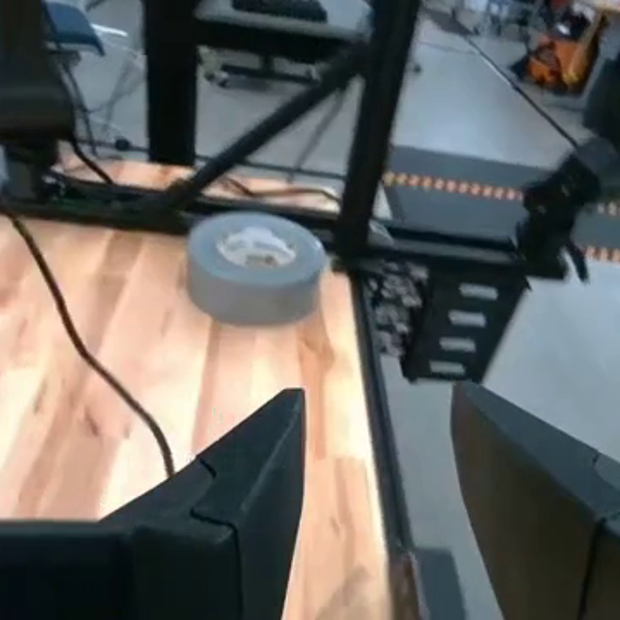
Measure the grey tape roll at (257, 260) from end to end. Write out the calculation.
True size ≈ 12.9 cm
Edges: (188, 268), (322, 268)
Size in pixels = 322 - 188 = 134 px
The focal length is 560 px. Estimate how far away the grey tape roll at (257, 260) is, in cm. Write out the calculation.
Depth = focal length · true size / size in pixels = 560 · 12.9 / 134 = 53.9 cm
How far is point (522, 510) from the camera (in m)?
0.076
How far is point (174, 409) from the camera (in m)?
0.443
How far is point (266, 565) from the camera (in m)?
0.070
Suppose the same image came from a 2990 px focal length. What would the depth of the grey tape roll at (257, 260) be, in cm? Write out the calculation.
Depth = focal length · true size / size in pixels = 2990 · 12.9 / 134 = 287.8 cm
